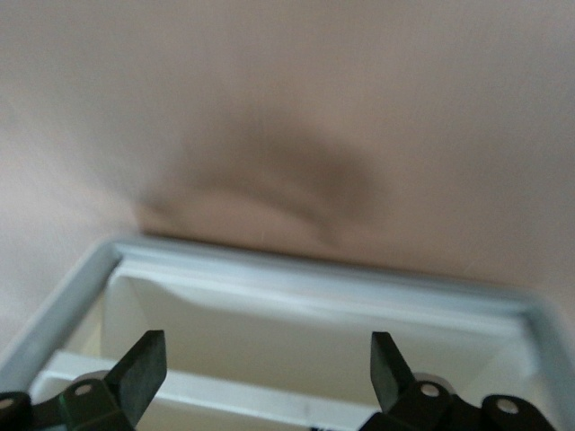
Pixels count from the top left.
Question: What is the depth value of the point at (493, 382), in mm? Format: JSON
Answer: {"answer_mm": 218}

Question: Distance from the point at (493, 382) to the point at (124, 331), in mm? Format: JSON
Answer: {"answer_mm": 244}

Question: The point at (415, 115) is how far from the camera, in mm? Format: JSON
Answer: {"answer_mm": 152}

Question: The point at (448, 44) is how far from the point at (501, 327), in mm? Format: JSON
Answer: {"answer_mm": 162}

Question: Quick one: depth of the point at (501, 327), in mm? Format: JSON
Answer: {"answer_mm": 204}

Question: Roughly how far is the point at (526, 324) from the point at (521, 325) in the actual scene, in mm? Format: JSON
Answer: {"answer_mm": 2}

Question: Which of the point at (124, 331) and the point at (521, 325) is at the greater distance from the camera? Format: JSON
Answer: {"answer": "point at (124, 331)"}

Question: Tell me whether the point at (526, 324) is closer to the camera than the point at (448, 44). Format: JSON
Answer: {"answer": false}

